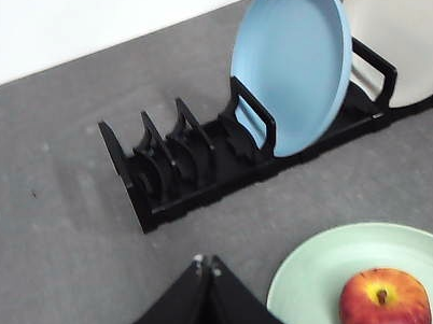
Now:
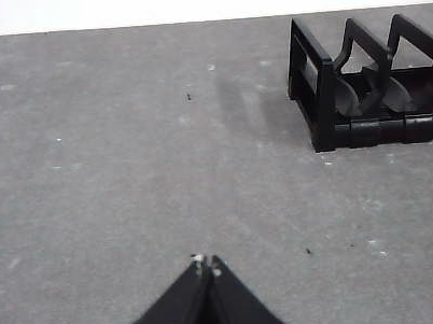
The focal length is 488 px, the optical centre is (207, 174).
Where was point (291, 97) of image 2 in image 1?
[118, 173]
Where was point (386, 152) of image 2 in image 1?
[193, 220]
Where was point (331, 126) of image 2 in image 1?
[148, 212]
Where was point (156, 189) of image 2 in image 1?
[31, 315]
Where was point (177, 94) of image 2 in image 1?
[23, 192]
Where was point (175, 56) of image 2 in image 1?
[9, 139]
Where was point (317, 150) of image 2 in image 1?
[145, 231]
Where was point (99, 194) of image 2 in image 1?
out of view
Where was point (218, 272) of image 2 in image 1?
on the gripper
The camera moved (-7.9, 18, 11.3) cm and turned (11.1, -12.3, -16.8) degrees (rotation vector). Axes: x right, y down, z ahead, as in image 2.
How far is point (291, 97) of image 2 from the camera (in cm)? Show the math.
Match in image 1: (118, 173)
Lens distortion: small
Corrected for the turn = (118, 173) rotated by (-11.1, 12.3, 16.8) degrees = (212, 256)
Shift in y = 256 - 97 = 159 px
Pixels from centre = 256 - 174 = 82 px
Depth = (focal length * move down - pixels from centre * move ahead) / shift = (488 * 18 - 82 * 11.3) / 159 = (8784 - 926.6) / 159 = 7857.4 / 159 = 49.4 cm
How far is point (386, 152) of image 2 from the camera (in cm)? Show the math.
Match in image 1: (193, 220)
Lens distortion: small
Corrected for the turn = (193, 220) rotated by (-11.1, 12.3, 16.8) degrees = (271, 328)
Shift in y = 328 - 152 = 176 px
Pixels from centre = 328 - 174 = 154 px
Depth = (focal length * move down - pixels from centre * move ahead) / shift = (488 * 18 - 154 * 11.3) / 176 = (8784 - 1740.2) / 176 = 7043.8 / 176 = 40.0 cm
